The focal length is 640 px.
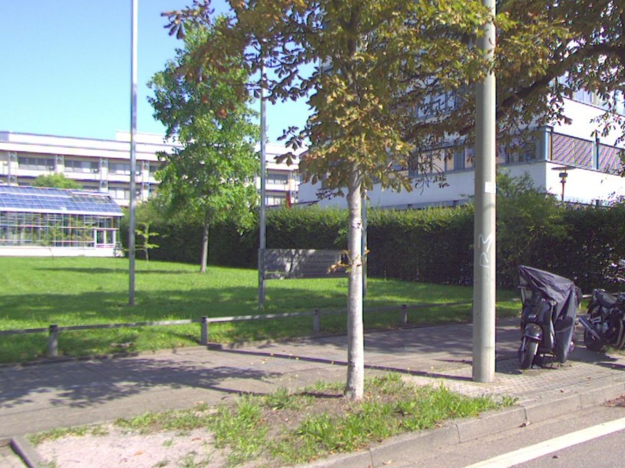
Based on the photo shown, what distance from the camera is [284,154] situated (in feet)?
20.3

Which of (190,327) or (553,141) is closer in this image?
(190,327)

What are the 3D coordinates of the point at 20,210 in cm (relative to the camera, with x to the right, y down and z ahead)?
(-2439, -186, 5668)

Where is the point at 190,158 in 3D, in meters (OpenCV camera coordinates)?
(-4.92, -2.92, 26.75)

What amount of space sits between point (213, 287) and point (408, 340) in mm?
10744

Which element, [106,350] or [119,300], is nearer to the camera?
[106,350]

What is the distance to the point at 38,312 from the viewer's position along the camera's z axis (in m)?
13.0

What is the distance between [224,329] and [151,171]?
16739 mm

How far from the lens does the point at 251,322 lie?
11350mm

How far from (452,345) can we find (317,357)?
8.20ft

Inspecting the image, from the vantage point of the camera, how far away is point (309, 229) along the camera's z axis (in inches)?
1267

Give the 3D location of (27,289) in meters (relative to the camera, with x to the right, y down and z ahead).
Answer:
(-8.33, 1.60, 19.69)

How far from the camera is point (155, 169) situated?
1031 inches

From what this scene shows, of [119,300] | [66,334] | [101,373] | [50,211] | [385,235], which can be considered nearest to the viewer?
[101,373]

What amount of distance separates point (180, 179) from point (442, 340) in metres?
18.5

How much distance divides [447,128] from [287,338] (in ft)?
14.2

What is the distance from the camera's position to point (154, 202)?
54.1 meters

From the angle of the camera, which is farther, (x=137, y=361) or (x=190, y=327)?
(x=190, y=327)

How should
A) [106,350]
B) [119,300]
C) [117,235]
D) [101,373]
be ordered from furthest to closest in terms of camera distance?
[117,235], [119,300], [106,350], [101,373]

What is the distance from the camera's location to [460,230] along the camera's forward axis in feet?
80.9

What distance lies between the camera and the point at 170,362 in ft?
27.5

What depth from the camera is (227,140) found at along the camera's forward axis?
26344mm

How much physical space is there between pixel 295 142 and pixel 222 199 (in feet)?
69.9
